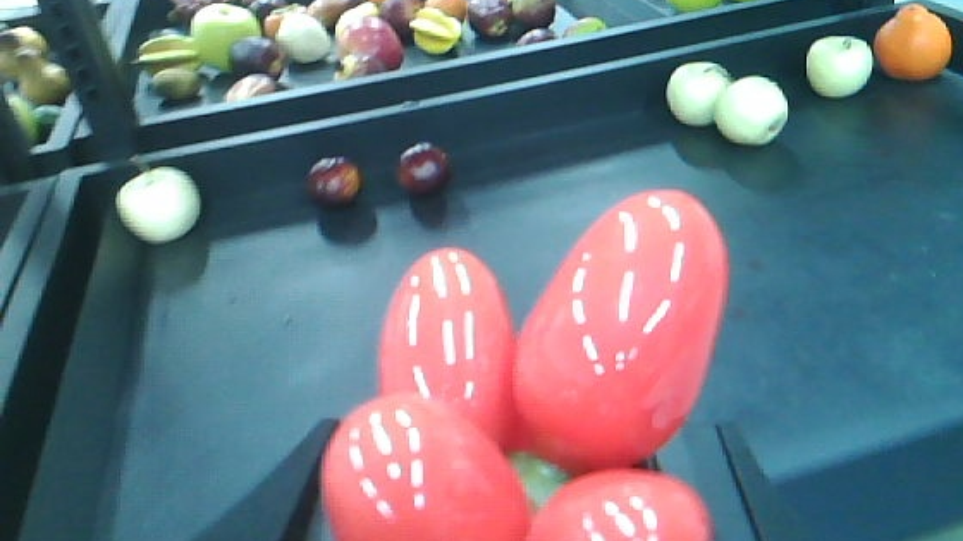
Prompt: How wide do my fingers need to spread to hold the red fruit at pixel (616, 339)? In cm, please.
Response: Maybe 2.6 cm.

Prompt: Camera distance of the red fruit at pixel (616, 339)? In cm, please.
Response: Its depth is about 11.4 cm.

